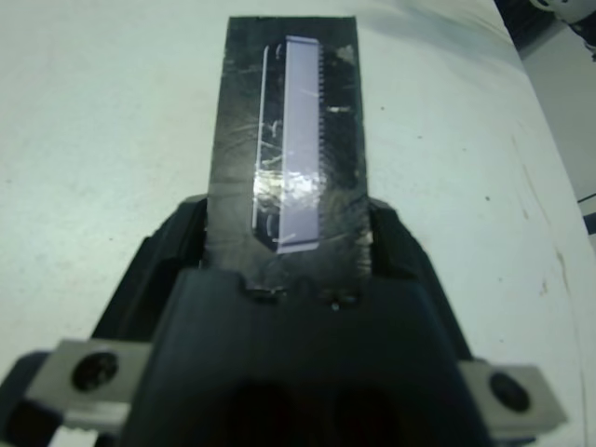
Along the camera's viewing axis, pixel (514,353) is 14 centimetres out.
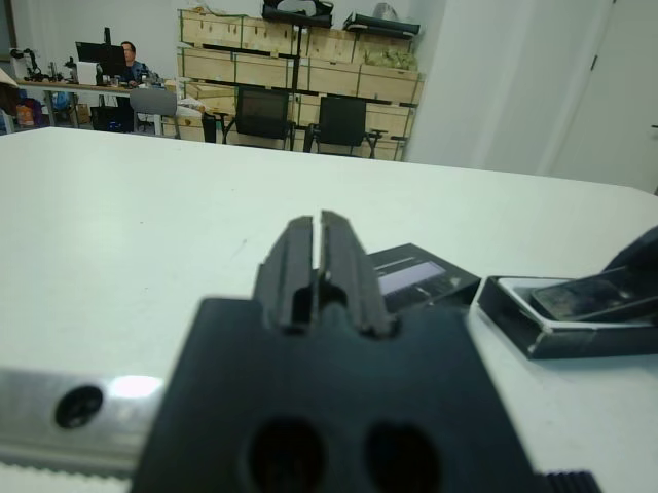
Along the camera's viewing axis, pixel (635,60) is 221 centimetres out.
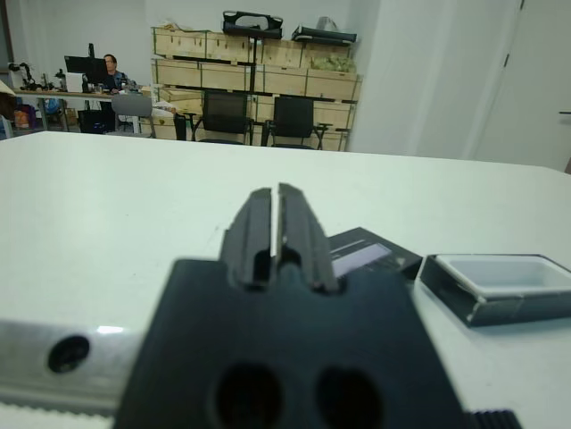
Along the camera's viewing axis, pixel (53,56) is 311 centimetres out.
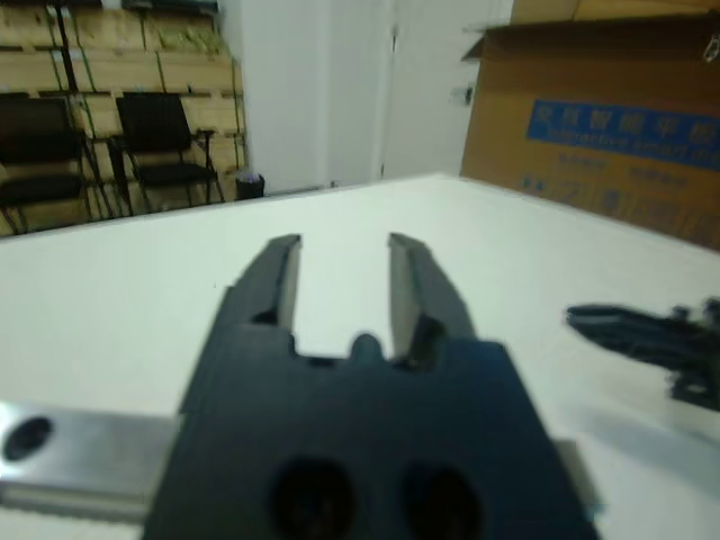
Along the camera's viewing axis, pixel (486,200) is 77 centimetres out.
